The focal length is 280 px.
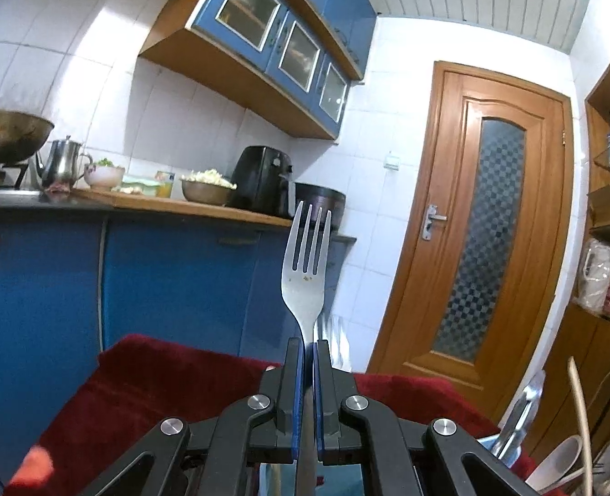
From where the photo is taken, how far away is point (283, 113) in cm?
125.7

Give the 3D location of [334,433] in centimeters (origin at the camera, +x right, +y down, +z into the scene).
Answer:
(0.8, 5.1, 6.6)

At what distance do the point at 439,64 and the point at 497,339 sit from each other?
1554mm

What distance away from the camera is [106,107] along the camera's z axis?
68.5 centimetres

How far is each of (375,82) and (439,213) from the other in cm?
86.2

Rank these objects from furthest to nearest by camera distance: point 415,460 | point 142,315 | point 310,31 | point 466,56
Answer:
1. point 466,56
2. point 310,31
3. point 142,315
4. point 415,460

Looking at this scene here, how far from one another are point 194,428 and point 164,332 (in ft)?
1.94

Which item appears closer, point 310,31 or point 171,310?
point 171,310

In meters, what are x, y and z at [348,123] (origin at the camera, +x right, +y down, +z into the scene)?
(0.248, -0.723, 1.506)

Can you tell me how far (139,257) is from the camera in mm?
477

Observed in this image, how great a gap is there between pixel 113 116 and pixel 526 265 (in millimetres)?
1846

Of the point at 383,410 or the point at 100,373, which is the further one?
the point at 100,373

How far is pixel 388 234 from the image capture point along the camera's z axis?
4.629 feet

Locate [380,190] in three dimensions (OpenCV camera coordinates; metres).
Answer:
(0.396, -0.309, 1.429)

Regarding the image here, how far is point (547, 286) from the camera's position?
1001 mm

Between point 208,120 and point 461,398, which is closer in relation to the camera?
point 461,398

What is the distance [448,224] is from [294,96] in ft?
3.07

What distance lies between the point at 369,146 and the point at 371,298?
0.83 metres

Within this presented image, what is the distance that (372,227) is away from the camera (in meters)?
1.45

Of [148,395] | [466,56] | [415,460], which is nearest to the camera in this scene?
[415,460]

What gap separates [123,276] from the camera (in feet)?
1.48

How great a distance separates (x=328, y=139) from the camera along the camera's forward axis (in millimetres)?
1525

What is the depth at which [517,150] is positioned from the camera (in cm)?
108.9
